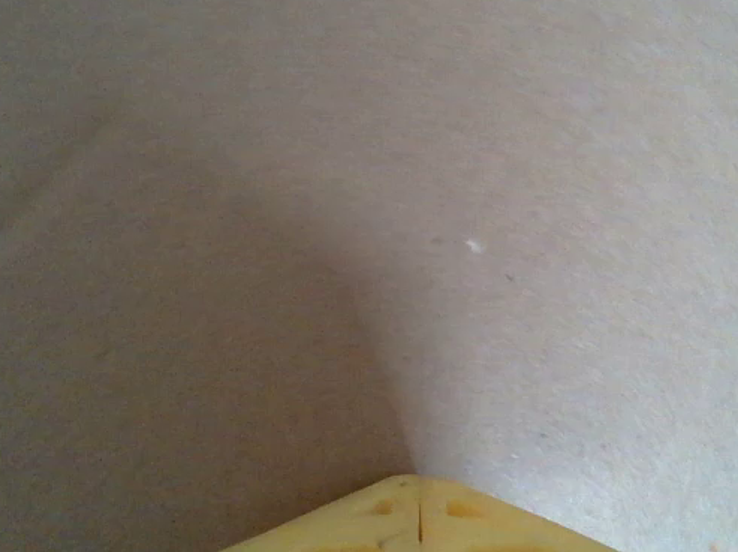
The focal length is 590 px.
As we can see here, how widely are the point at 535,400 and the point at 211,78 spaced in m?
0.07

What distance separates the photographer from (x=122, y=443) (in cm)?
8.3

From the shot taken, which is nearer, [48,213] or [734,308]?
[48,213]

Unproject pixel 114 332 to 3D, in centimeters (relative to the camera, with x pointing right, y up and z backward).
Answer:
(-3.5, -0.8, -8.2)

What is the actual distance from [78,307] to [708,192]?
0.11 m

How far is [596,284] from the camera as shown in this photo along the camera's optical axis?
0.347ft

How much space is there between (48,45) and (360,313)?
0.06 metres

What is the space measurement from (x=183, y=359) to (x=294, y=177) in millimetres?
31

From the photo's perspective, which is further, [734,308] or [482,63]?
[734,308]

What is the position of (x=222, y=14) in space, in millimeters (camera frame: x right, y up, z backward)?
(-20, 36, -84)

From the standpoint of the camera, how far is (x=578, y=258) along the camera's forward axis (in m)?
0.10

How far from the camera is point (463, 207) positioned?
0.318 ft

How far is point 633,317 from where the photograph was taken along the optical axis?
109 mm

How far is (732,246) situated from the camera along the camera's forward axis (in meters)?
0.12

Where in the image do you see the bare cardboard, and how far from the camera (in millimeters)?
(559, 199), 102 millimeters

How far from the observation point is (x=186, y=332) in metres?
0.09

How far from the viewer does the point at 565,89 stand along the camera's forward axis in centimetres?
10.1

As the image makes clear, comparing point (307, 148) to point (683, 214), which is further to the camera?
point (683, 214)
